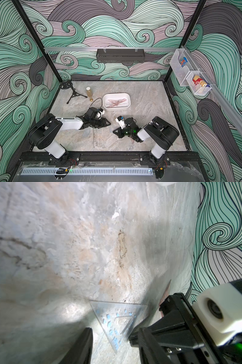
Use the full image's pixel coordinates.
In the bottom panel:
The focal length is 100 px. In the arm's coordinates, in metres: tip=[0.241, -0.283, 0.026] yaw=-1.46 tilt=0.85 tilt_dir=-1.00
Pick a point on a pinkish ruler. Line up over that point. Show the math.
Pinkish ruler: at (166, 292)
Going straight down, the gripper lands at: (101, 323)
Error right in the picture ≈ 0.206 m
Error up in the picture ≈ -0.013 m, after correcting for the viewing angle (in raw pixels, the point is above the landing spot)
Picture right, in the arm's axes = (cos(yaw), sin(yaw)) = (cos(-1.46), sin(-1.46)) = (0.111, -0.994)
Picture up, in the arm's axes = (-sin(yaw), cos(yaw)) = (0.994, 0.111)
Move = error right × picture right + error up × picture up = 0.206 × (0.111, -0.994) + (-0.013) × (0.994, 0.111) = (0.010, -0.206) m
Goal = tip + move = (0.241, -0.283) + (0.010, -0.206) = (0.251, -0.489) m
Distance to move = √(0.010² + (-0.206)²) = 0.206 m
Lined up to begin with (within 0.02 m)? 0.206 ≥ 0.02, so no
